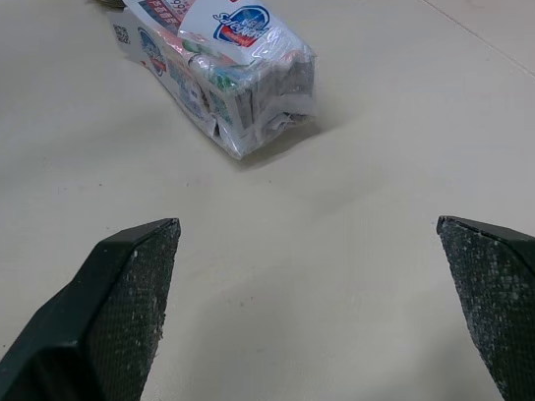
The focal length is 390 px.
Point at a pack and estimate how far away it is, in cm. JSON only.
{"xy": [215, 53], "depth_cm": 16.0}
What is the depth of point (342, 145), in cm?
17.8
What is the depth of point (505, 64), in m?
0.215
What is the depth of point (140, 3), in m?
0.184
